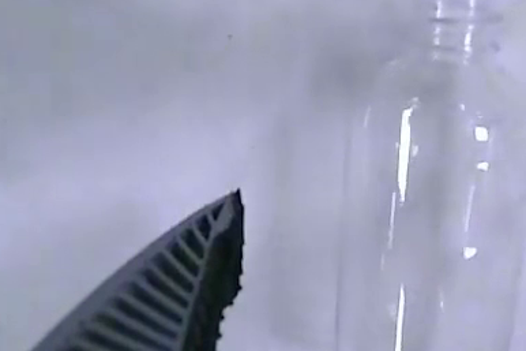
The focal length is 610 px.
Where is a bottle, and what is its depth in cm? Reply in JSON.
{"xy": [431, 238], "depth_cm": 17.2}
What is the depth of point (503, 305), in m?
0.18
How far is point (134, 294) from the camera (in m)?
0.10
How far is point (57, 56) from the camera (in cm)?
15.6
